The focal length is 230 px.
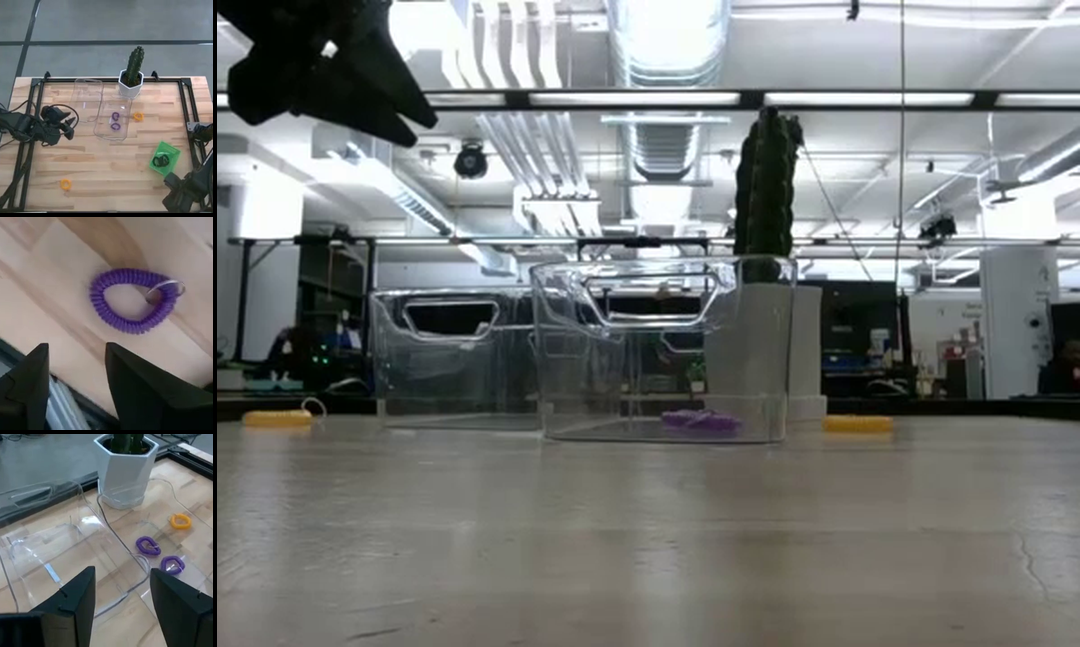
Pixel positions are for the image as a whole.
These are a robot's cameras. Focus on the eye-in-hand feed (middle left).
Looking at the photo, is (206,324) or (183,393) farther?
(206,324)

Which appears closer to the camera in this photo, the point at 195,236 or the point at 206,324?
the point at 195,236

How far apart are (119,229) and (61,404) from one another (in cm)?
13.6

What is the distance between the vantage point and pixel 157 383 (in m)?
0.074

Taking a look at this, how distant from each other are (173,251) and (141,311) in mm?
42

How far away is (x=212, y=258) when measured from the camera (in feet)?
0.500

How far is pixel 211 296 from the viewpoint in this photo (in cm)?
16.5

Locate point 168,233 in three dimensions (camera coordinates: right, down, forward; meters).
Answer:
(0.035, -0.052, 0.143)

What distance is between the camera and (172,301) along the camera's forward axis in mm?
158

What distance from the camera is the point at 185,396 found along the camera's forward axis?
6.7cm

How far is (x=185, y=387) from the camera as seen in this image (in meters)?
0.072

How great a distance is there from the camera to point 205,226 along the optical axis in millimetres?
143

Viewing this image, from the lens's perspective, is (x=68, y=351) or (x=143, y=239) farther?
(x=68, y=351)

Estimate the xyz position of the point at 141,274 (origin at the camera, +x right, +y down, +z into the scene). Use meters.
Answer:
(0.020, -0.030, 0.149)

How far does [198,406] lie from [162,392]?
0.012 metres

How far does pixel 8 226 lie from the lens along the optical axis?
131mm

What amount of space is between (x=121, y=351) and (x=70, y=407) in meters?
0.111

